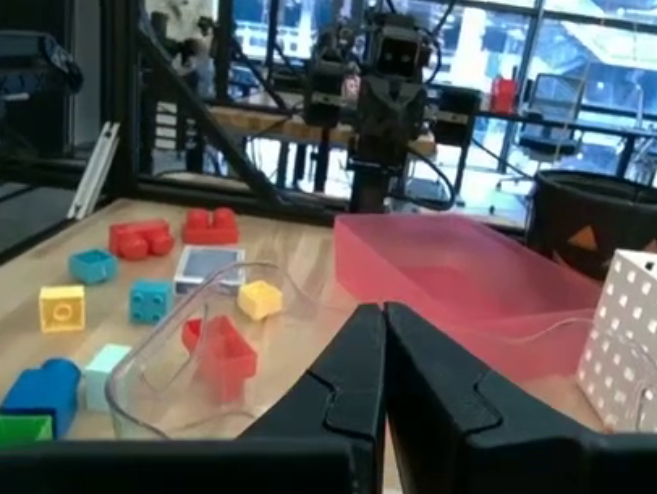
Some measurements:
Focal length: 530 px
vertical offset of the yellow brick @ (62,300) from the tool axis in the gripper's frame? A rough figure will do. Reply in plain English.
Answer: Move the gripper 13 centimetres down.
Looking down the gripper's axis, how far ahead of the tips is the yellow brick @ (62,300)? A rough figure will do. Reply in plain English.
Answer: 28 centimetres in the pointing direction.
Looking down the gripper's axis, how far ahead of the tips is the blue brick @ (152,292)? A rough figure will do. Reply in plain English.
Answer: 31 centimetres in the pointing direction.
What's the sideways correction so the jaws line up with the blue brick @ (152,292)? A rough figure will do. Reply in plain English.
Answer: Something like 17 centimetres to the left.
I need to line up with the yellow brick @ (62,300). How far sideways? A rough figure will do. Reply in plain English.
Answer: Close to 24 centimetres to the left.
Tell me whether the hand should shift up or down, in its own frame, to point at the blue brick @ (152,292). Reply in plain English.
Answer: It's down.
